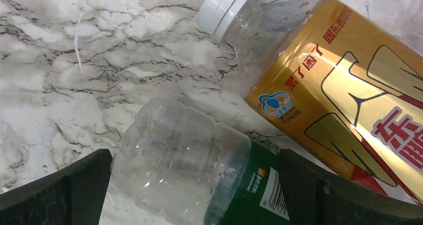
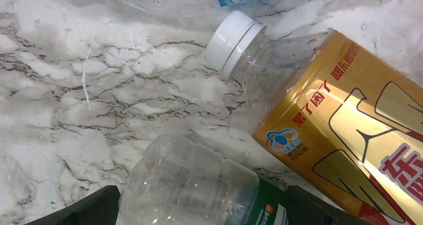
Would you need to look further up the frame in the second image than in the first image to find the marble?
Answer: no
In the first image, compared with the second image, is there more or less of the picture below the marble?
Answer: more
